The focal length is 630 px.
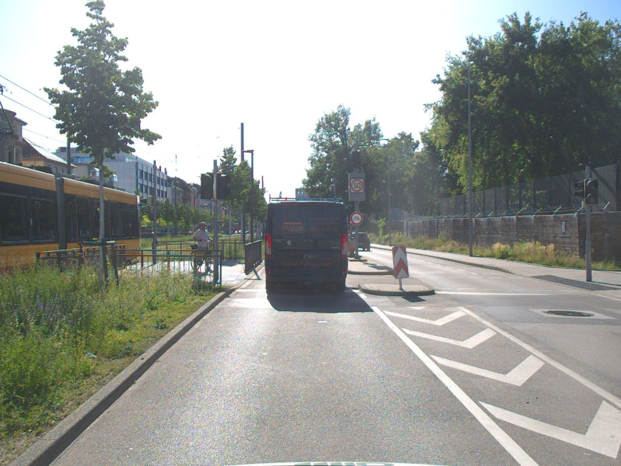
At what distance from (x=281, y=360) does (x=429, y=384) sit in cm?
179

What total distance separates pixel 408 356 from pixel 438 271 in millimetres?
16271

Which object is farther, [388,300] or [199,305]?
[388,300]

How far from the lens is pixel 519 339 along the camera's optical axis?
8.92 metres

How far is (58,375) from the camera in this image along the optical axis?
5440 millimetres

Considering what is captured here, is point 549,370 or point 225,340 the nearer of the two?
point 549,370

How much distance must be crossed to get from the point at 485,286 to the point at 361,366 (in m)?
11.2

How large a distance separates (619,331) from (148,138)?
1004 centimetres

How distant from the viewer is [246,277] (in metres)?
19.7

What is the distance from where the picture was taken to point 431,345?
836 cm

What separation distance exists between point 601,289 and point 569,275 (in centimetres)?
427

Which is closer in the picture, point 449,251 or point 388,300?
point 388,300

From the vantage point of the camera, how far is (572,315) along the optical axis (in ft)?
38.0

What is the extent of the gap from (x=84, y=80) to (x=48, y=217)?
7.30 metres

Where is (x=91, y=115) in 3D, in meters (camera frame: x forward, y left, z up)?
(12.98, 4.53, 2.32)

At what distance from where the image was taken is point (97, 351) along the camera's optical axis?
7248 millimetres

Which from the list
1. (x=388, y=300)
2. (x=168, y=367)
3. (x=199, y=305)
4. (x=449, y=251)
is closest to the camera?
(x=168, y=367)

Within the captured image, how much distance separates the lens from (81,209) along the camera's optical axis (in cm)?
2271

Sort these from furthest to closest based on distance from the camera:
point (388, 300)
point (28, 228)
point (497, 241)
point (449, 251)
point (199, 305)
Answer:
point (449, 251)
point (497, 241)
point (28, 228)
point (388, 300)
point (199, 305)

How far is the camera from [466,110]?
46.5m

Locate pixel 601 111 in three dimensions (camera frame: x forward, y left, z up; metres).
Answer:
(43.40, -20.16, 8.01)

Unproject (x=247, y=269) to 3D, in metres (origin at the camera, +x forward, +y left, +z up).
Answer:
(22.30, 2.24, -1.23)

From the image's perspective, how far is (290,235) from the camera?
1457 centimetres
